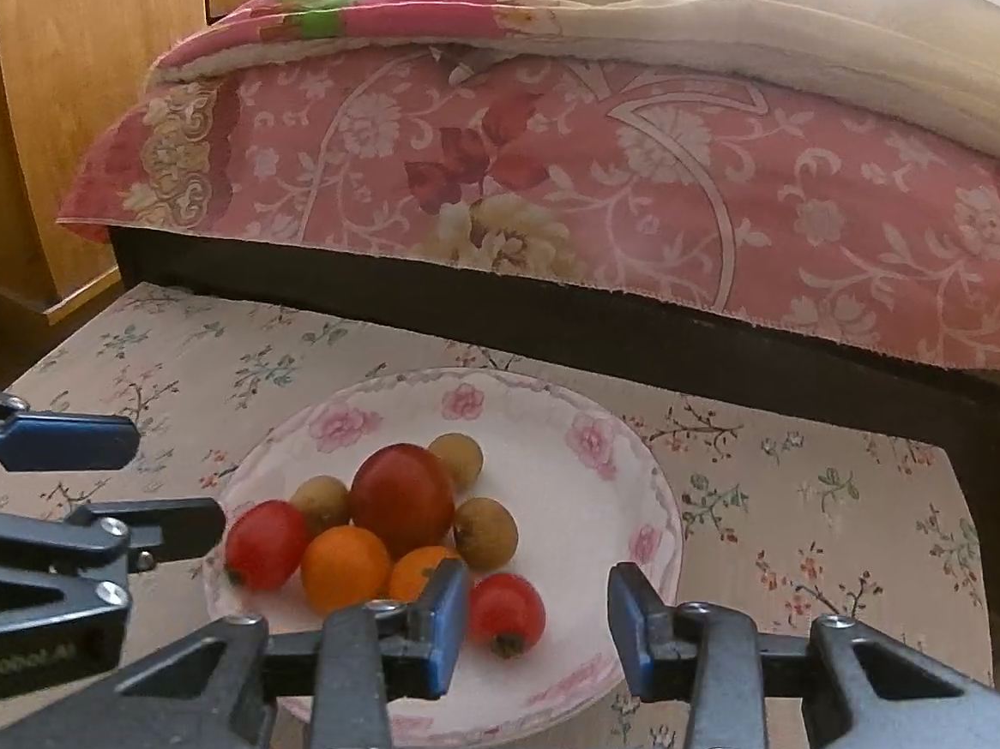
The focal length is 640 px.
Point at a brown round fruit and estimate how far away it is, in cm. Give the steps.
Pixel: (484, 527)
Opposite edges: (454, 538), (516, 528)
Span in the image = sqrt((516 - 454)^2 + (538 - 528)^2) = 63 px
Physical span ≈ 2.4 cm
Depth = focal length * physical span / span in the image = 640 * 2.4 / 63 = 24.4 cm
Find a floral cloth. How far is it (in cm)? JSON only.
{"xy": [804, 519], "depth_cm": 27.1}
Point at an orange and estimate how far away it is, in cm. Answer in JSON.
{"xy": [346, 566], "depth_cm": 21.6}
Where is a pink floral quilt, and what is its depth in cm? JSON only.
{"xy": [756, 202], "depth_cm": 27.2}
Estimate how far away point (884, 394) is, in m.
0.289
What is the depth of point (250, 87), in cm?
34.6
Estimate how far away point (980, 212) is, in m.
0.232
